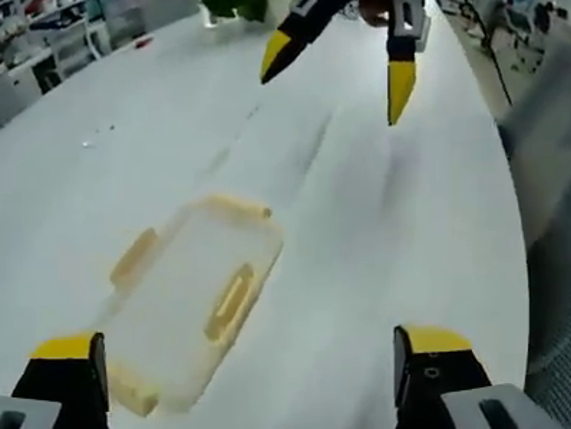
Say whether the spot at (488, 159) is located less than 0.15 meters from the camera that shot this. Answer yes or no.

no

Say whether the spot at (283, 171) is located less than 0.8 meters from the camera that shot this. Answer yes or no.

yes

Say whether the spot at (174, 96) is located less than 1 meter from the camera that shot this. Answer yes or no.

yes

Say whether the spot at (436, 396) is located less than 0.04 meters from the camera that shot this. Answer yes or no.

no

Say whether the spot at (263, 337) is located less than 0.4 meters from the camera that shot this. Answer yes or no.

yes

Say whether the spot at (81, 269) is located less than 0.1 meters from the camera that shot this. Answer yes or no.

no

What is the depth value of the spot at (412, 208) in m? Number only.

0.275

